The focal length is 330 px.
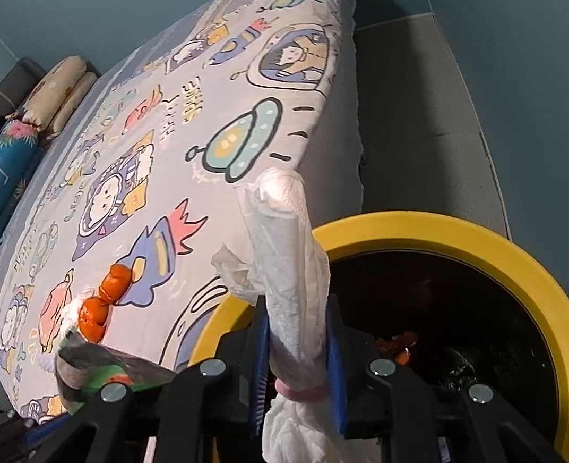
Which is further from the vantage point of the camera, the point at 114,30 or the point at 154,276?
the point at 114,30

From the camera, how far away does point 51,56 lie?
1.686m

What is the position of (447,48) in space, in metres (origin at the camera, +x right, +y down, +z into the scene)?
(0.653, -0.737, 1.050)

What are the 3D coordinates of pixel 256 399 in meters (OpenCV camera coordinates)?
(-0.007, 0.042, 0.073)

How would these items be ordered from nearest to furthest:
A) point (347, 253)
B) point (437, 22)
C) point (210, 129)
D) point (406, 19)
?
point (347, 253)
point (210, 129)
point (437, 22)
point (406, 19)

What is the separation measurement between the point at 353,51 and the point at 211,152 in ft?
1.595

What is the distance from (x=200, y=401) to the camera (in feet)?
0.218

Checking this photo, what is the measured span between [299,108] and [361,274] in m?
0.316

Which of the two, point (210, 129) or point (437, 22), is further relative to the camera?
point (437, 22)

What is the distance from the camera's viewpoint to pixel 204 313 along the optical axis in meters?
0.332

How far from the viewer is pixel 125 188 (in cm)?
60.1

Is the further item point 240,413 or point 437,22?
point 437,22

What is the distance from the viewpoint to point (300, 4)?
68.2 cm

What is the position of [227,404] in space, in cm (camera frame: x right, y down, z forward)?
(-1.4, 4.3, 7.2)

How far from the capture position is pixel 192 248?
398 millimetres

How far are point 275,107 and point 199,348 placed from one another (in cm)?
38.0

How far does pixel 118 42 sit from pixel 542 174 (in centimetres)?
221.3

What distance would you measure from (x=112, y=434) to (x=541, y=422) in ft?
0.757

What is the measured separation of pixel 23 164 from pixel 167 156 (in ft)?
4.775

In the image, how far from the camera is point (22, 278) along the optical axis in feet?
2.456

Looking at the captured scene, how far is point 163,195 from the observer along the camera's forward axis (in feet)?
1.640

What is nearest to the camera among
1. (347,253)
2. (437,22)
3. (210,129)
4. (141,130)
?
(347,253)

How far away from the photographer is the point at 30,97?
1488mm
